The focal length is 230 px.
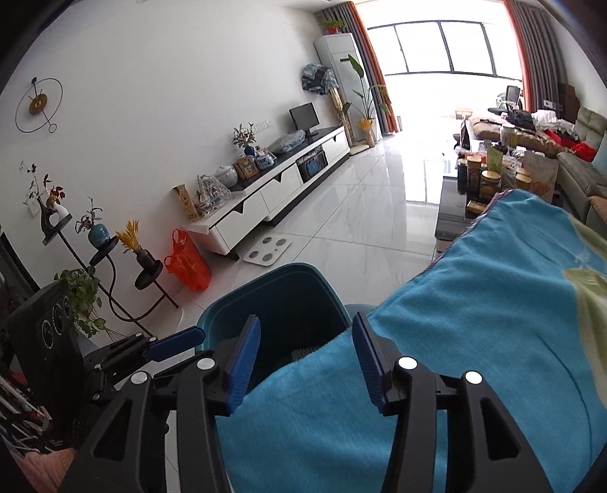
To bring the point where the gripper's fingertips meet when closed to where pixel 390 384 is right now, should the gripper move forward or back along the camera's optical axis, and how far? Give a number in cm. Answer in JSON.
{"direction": "back", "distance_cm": 6.1}

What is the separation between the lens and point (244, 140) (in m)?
1.75

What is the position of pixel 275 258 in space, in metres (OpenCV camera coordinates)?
(-0.193, -0.029, 1.526)

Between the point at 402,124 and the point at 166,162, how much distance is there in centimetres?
353.8

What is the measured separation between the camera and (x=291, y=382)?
0.507ft

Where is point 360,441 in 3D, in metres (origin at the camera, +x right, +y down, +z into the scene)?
(0.033, 0.108, 0.107)

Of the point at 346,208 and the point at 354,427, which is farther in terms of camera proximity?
the point at 346,208

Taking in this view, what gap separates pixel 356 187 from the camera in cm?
197.5

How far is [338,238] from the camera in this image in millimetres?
1493

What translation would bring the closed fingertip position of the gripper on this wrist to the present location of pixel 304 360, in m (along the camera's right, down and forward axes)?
(-0.002, 0.042, 0.046)

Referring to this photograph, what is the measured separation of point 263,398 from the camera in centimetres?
14.8

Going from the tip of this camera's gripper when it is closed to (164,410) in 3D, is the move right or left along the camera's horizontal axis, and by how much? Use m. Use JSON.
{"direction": "left", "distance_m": 0.053}

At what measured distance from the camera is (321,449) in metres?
0.11

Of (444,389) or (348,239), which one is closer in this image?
(444,389)

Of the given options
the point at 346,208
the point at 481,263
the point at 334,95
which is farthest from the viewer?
the point at 334,95

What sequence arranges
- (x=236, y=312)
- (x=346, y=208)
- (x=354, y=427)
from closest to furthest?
(x=354, y=427) < (x=236, y=312) < (x=346, y=208)

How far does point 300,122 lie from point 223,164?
41.85 inches

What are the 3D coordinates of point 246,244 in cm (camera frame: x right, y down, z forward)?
(-45.9, -14.7, 178.3)

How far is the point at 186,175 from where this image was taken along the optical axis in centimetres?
149.3

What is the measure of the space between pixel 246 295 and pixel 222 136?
181.2 cm

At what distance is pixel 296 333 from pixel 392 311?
0.23m

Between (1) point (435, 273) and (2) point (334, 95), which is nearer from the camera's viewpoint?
(1) point (435, 273)

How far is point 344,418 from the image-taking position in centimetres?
12.3

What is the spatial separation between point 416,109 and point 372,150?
2.04 metres

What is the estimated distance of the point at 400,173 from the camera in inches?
76.83

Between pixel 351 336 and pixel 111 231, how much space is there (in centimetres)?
164.6

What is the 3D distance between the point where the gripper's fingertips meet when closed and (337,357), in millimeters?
52
